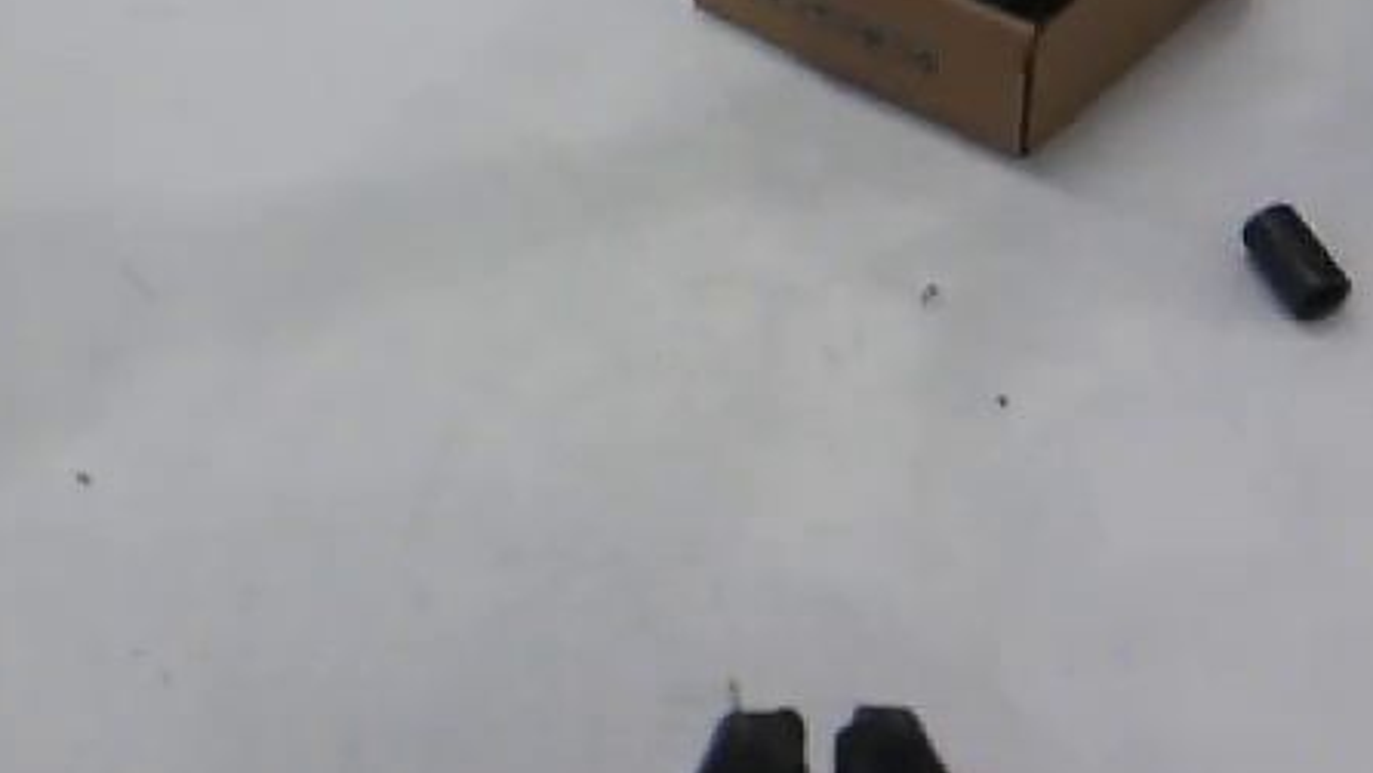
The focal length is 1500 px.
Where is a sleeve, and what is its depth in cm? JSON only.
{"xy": [1294, 263], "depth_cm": 43.0}
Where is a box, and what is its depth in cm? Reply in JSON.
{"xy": [866, 13], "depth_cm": 48.7}
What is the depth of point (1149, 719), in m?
0.353
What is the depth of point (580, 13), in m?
0.552
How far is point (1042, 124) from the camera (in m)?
0.483
